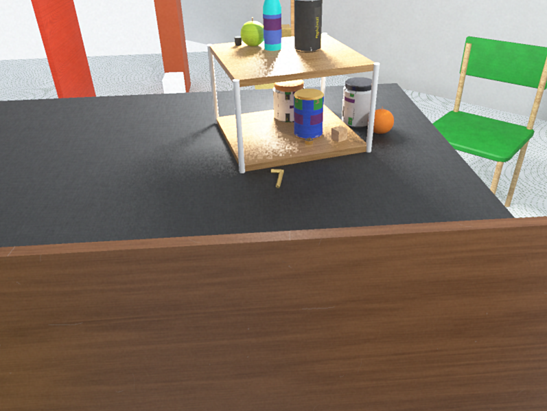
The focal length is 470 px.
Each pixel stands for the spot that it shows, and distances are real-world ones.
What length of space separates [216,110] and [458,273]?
0.86 meters

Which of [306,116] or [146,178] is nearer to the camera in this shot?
[146,178]

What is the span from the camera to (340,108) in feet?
4.63

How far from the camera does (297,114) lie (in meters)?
1.17

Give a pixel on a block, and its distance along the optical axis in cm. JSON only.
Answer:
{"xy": [339, 133], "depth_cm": 116.6}

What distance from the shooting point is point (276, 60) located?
1.09 m

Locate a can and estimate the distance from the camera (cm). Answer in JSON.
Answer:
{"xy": [308, 113], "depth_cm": 115.3}

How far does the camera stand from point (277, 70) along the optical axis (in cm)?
102.6

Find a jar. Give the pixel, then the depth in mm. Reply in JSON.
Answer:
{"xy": [356, 102], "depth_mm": 1244}

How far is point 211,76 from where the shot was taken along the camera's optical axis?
1.26 meters

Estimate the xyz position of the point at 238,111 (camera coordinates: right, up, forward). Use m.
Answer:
(-0.075, 0.200, 1.007)

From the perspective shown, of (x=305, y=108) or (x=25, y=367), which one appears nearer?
(x=25, y=367)

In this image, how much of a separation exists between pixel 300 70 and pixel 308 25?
15.1 centimetres

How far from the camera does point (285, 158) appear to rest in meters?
1.11

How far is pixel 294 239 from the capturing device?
23.55 inches

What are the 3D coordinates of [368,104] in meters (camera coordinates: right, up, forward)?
(0.251, 0.268, 1.250)

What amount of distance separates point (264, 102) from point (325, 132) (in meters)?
0.32

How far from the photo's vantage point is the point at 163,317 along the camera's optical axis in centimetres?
65.6

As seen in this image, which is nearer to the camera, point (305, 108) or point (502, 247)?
point (502, 247)
